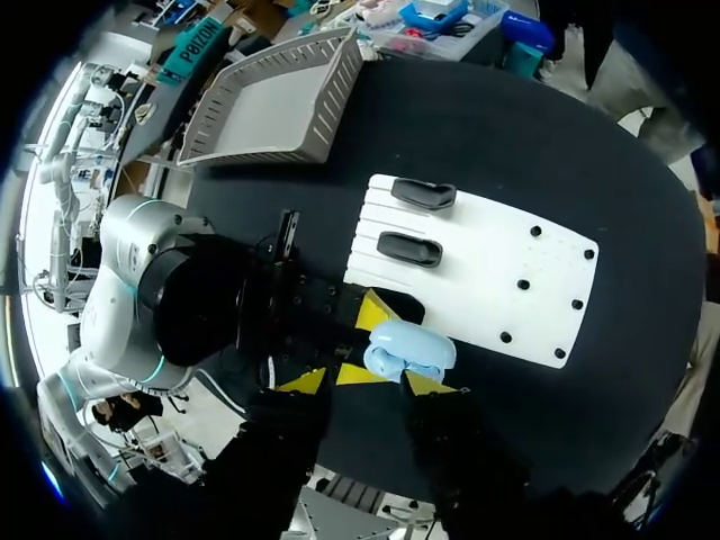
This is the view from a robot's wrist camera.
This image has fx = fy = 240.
<question>Say which is more distant from the camera: the spot at pixel (465,228) or the case located at (411,348).</question>
<answer>the spot at pixel (465,228)</answer>
<question>Say the depth of the spot at pixel (532,320). Use inches.</question>
<answer>8.5 inches</answer>
<question>What's the range from the camera to the white board located at (529,282) (inches)?</question>
<answer>8.2 inches</answer>
<question>how far away is the spot at pixel (410,459) from the camera in this shot
Use inches.</question>
<answer>11.0 inches</answer>
<question>Which is nearer to us in this shot, the spot at pixel (559,203) or the spot at pixel (380,124)?</question>
<answer>the spot at pixel (559,203)</answer>
